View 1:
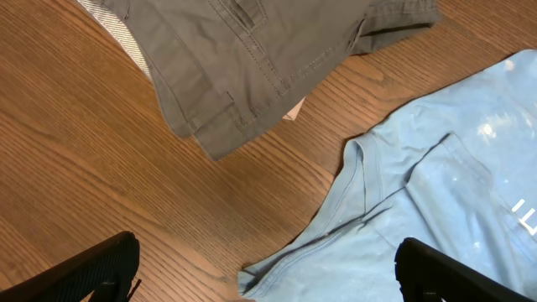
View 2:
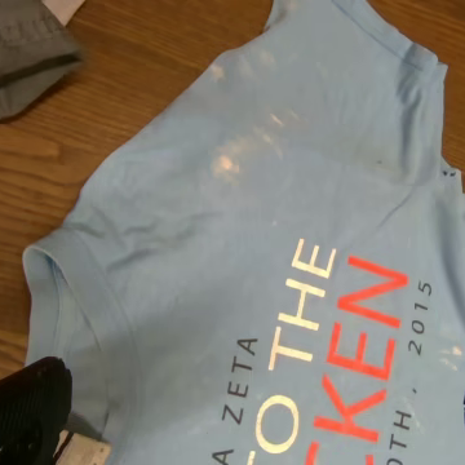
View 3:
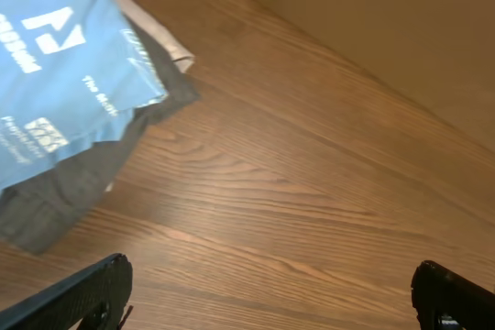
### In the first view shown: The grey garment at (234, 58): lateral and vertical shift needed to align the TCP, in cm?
3.0 cm to the left and 4.0 cm up

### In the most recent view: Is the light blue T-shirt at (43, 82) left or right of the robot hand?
Left

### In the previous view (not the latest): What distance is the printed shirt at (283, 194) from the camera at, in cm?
Approximately 32.2 cm

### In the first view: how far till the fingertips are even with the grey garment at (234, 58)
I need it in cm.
Approximately 18.2 cm

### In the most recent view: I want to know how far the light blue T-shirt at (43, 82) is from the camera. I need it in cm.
Approximately 27.2 cm

